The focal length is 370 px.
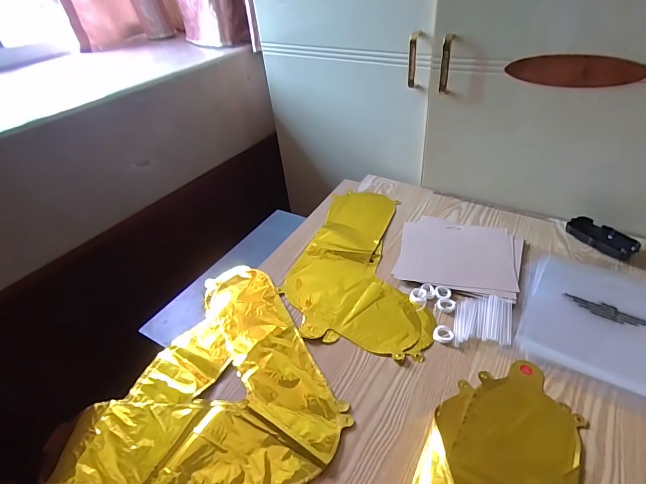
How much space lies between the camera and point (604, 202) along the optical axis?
728 mm

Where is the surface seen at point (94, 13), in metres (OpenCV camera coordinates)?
(-0.852, -0.850, 1.383)

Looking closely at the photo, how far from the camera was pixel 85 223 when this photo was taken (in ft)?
3.013

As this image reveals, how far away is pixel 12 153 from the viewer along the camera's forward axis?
710 mm

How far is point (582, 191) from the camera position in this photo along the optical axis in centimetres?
74.0

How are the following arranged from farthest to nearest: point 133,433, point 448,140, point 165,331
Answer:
point 448,140 > point 165,331 > point 133,433

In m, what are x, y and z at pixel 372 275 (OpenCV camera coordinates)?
(0.091, 0.061, 0.676)

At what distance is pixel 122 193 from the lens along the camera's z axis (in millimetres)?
972

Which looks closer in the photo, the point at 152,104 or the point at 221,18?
the point at 152,104

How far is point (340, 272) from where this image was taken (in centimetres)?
68.5

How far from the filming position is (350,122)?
1046mm

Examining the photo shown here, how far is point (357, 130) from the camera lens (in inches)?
41.12

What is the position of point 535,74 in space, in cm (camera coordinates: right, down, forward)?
(36.4, -28.7, 63.6)

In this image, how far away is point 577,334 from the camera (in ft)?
1.767

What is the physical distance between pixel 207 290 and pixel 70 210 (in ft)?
1.462

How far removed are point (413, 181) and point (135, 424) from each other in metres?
0.811

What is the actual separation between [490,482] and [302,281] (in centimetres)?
39.1

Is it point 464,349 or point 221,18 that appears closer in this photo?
point 464,349

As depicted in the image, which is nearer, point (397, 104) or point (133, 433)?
point (133, 433)

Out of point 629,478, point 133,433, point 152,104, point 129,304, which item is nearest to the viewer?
point 629,478

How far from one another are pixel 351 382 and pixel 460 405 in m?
0.143

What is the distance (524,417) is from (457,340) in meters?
0.125

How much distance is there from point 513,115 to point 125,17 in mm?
1536
